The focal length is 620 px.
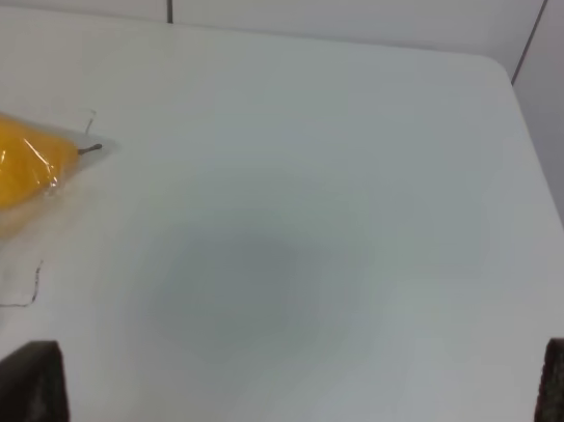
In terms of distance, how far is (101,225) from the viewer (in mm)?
500

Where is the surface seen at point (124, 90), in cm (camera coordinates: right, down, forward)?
(-15.6, -11.9, 62.2)

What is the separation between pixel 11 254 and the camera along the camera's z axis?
0.474 m

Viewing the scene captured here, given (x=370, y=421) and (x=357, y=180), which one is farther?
(x=357, y=180)

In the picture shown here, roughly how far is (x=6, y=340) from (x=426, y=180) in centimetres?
36.1

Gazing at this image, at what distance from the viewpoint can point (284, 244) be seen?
1.629ft

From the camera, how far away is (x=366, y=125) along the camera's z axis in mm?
608

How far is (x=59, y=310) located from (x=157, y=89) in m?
0.268

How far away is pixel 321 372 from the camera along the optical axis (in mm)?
419

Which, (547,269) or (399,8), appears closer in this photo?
(547,269)

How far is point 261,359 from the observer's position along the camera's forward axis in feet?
1.388

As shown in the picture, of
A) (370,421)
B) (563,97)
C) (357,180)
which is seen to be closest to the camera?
(370,421)

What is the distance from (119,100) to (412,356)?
36.9 cm

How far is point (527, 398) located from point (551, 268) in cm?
12.5

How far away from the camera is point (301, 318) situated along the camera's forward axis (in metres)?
0.449

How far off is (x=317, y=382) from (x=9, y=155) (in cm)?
29.7

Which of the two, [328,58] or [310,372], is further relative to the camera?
[328,58]

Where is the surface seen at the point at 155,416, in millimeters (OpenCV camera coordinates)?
(-79, 128, 390)

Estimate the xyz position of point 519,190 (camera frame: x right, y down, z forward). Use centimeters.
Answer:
(21.1, -1.8, 55.9)

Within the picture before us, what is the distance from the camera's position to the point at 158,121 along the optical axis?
59.2 centimetres

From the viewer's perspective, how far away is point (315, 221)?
516 mm

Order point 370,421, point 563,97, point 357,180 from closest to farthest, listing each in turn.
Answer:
point 370,421, point 357,180, point 563,97

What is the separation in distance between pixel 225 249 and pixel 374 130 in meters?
0.207
